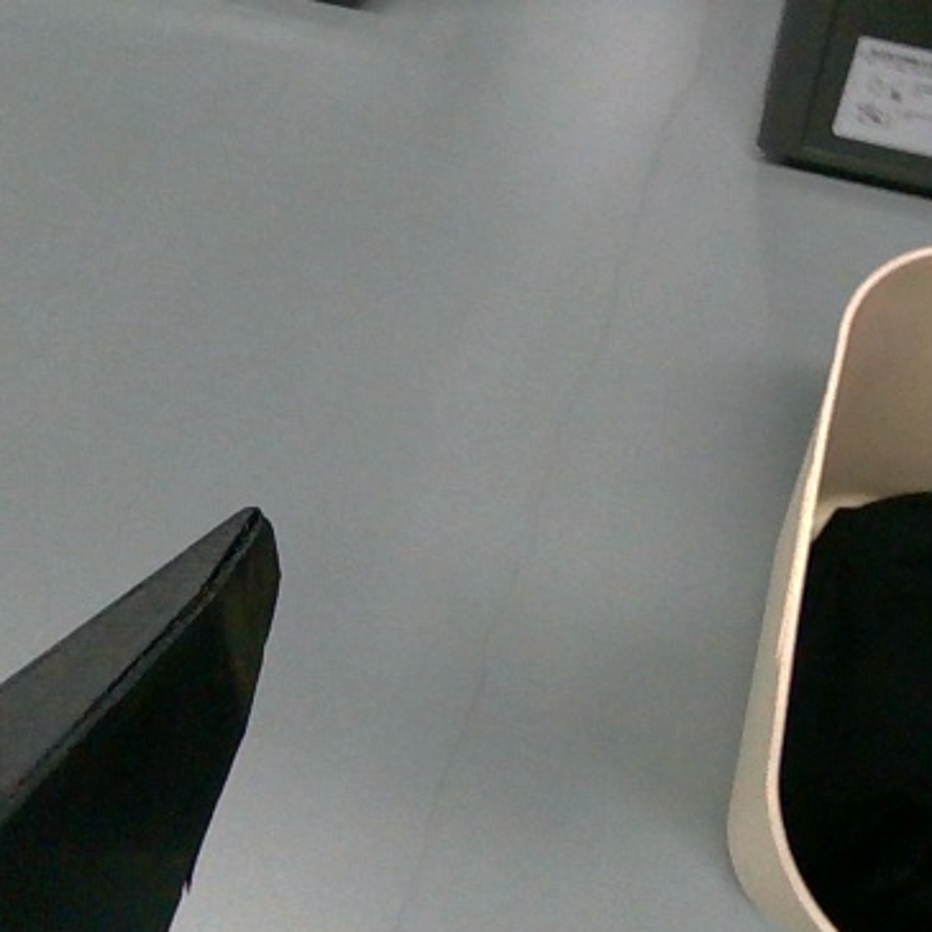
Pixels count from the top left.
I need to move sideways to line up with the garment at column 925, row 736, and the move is 143 mm right.
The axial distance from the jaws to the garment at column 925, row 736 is 236 mm.
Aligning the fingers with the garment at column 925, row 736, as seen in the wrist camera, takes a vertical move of 311 mm down.
